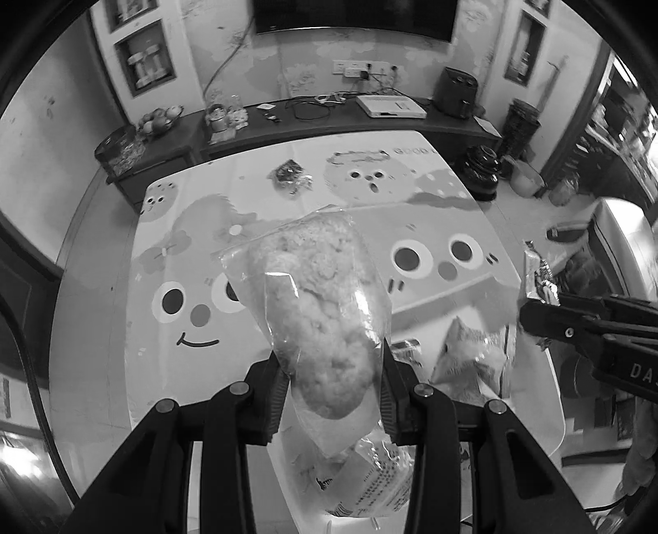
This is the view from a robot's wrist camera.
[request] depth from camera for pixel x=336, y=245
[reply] Around 103 millimetres.
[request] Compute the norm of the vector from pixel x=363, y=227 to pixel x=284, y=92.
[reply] My estimate is 1292 millimetres.
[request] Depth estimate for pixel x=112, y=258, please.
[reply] About 1159 millimetres.
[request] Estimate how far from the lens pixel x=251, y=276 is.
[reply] 88 millimetres.
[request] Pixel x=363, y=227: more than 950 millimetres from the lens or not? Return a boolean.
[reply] false
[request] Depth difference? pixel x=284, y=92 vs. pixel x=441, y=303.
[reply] About 893 millimetres further away.
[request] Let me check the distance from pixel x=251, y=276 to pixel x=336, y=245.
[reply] I'd say 37 millimetres.
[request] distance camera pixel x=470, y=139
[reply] I'd say 1164 millimetres.
